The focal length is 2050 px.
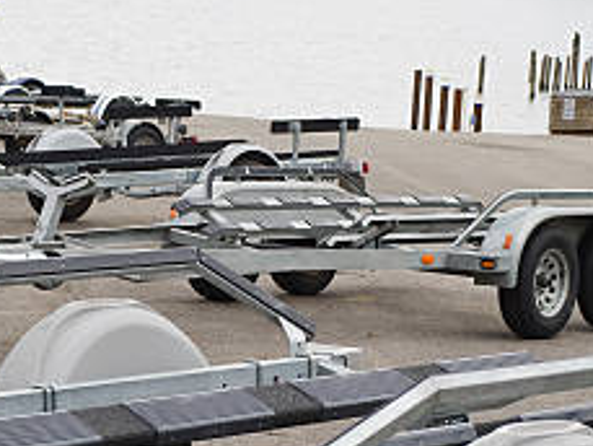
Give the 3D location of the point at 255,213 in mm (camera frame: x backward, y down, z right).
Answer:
(-12886, -57, -260)

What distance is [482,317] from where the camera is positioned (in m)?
13.6

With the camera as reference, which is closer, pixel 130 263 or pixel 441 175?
pixel 130 263

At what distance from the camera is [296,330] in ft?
22.9

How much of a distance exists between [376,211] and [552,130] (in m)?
27.9

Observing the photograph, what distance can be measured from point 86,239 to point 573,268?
120 inches

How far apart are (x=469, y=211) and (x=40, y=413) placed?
7.75m

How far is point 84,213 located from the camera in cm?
1832

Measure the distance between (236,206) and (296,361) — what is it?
609 centimetres

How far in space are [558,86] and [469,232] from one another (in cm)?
6139

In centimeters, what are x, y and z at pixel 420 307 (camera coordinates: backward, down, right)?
(-1394, 57, 84)

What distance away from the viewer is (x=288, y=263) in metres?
12.5

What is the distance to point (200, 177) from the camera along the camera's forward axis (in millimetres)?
14429

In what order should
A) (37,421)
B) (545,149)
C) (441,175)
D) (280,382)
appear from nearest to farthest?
(37,421) < (280,382) < (441,175) < (545,149)

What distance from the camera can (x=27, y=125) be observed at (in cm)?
2070

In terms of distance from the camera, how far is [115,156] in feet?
50.5

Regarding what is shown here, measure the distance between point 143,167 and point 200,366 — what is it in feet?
28.3

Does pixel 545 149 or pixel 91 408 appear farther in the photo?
pixel 545 149

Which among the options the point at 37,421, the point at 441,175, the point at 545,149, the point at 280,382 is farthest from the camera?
the point at 545,149

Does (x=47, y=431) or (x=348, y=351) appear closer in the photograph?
(x=47, y=431)

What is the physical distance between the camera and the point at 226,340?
12038mm

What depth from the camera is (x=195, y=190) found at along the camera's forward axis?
13.2 meters

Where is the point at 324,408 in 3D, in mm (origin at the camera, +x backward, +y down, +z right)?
(-6105, 551, 85)
